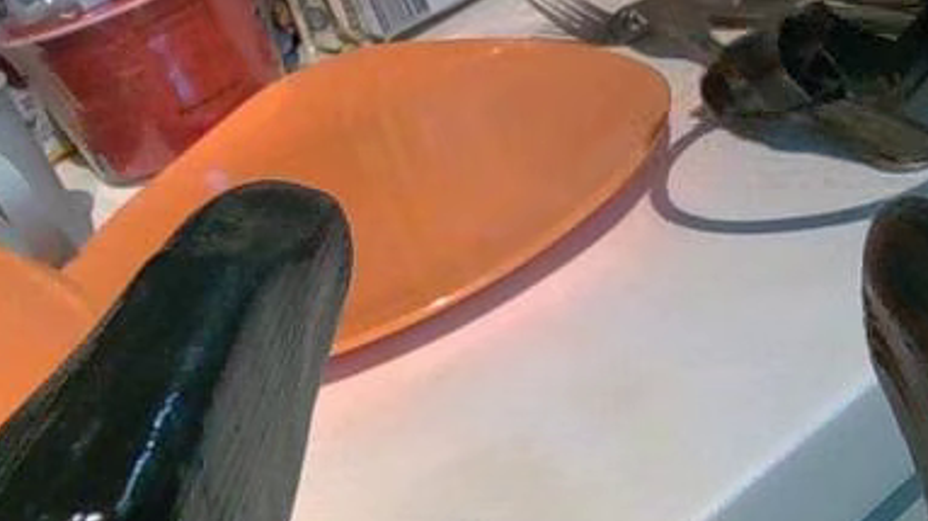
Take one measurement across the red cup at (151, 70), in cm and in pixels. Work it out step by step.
Actual size ≈ 10.1 cm
Endpoints: (52, 112), (265, 24)
Size in pixels = √((265 − 52)² + (112 − 24)²) = 230 px
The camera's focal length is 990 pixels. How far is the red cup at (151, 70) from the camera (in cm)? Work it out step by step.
Depth = focal length × actual size ÷ size in pixels = 990 × 10.1 ÷ 230 = 43.5 cm
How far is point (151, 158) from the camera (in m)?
0.44
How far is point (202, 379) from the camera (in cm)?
6.6
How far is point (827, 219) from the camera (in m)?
0.26
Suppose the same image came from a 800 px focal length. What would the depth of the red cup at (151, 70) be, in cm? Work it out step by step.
Depth = focal length × actual size ÷ size in pixels = 800 × 10.1 ÷ 230 = 35.1 cm
